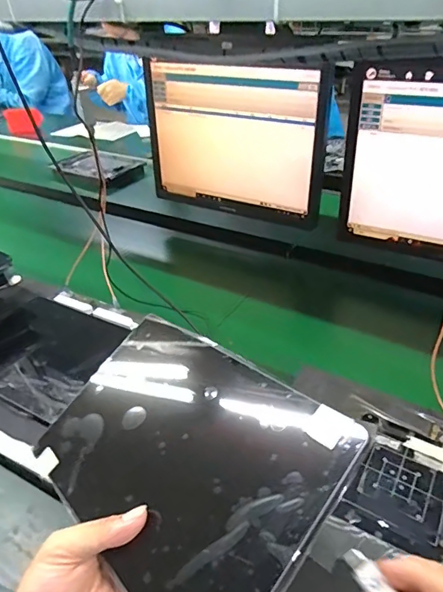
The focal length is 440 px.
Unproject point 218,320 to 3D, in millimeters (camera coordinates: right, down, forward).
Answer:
(-4, 39, 707)

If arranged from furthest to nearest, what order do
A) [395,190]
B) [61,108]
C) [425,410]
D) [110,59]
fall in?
[61,108] → [110,59] → [395,190] → [425,410]

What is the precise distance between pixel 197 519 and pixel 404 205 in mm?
602

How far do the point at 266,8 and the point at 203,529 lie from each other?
0.410 metres

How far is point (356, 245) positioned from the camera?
78.8 cm

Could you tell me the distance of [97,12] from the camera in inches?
17.86

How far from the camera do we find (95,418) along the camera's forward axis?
39.4 centimetres

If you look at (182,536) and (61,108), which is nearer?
(182,536)

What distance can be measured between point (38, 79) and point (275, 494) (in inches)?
89.64

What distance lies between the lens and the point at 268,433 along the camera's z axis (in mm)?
305

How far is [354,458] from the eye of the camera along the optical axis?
0.269 metres

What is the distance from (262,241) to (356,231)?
0.641 ft

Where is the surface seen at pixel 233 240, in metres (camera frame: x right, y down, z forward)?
(0.024, -0.116, 0.921)

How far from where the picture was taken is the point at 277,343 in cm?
63.4

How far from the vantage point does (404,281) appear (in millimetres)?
785

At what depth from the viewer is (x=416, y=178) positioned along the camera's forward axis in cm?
68.8

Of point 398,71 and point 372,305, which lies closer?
point 398,71

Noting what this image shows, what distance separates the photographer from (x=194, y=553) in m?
0.274

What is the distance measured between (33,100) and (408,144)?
2009mm

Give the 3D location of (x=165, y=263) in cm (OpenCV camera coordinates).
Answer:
(-12.1, -7.0, 96.2)

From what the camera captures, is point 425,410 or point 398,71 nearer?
point 425,410

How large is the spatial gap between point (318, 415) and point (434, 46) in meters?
0.328

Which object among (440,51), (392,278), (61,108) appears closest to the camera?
(440,51)
